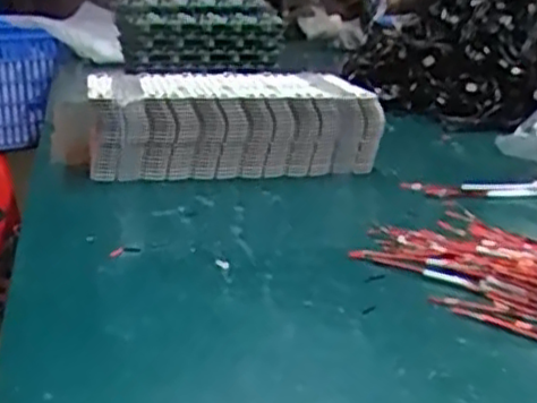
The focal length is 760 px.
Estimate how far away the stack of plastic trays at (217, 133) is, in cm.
82.0
